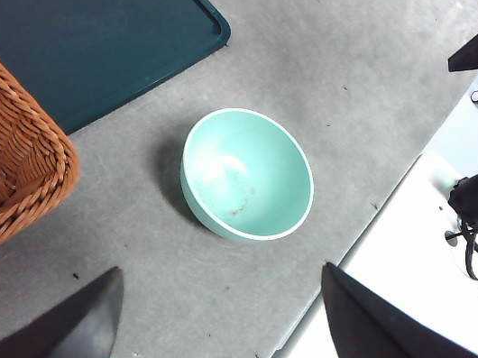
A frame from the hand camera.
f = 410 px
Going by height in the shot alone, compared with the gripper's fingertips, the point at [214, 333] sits lower.
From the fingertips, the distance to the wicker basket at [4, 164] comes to 9.6 inches.
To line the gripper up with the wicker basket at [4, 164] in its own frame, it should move 6.4 inches to the left and 1.0 inches down.
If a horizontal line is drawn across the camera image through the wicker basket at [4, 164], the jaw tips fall below it.
